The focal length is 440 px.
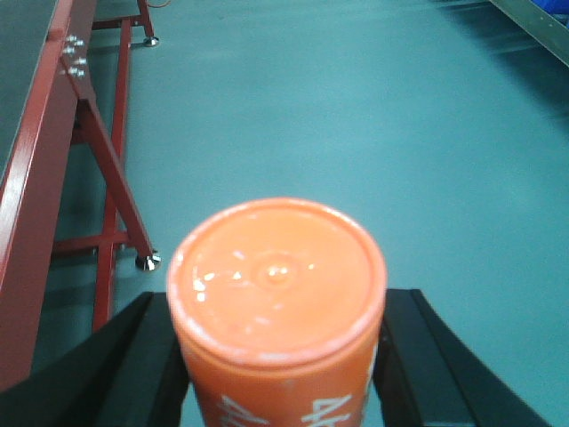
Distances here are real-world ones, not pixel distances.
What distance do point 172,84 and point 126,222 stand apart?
0.947 m

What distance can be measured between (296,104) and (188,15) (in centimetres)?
90.8

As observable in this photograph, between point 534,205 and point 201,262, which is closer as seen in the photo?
point 201,262

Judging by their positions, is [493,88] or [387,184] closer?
[387,184]

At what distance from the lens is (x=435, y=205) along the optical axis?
59.81 inches

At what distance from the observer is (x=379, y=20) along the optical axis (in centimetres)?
231.0

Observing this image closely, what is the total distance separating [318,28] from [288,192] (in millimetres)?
1114

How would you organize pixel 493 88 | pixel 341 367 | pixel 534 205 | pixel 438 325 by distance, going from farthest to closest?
pixel 493 88, pixel 534 205, pixel 438 325, pixel 341 367

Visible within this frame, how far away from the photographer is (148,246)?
4.190 ft

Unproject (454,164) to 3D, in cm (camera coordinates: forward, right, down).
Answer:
(164.5, 67.4, -10.9)

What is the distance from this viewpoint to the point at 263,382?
3.64 inches

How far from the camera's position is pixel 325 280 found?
0.106 metres

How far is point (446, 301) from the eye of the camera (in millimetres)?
1290

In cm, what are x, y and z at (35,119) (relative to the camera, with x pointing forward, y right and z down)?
(66.4, -35.7, -11.1)

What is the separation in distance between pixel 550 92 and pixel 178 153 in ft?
5.244

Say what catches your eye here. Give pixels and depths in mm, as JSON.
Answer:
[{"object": "orange cylinder", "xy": [277, 286], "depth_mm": 105}]

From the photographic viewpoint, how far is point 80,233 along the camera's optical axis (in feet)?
4.686

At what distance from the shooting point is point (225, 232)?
116mm
